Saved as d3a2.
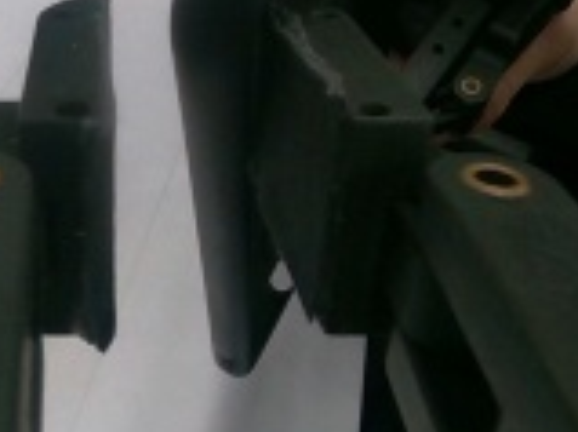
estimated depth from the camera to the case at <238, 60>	0.105 m
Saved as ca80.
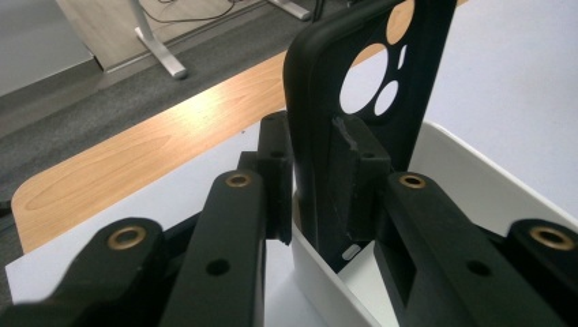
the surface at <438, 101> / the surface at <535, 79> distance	0.118 m
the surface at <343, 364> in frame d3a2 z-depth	0.362 m
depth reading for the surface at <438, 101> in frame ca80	0.301 m
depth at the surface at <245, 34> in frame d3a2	0.103 m
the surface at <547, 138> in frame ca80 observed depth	0.269 m
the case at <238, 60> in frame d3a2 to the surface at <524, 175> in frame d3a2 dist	0.040 m
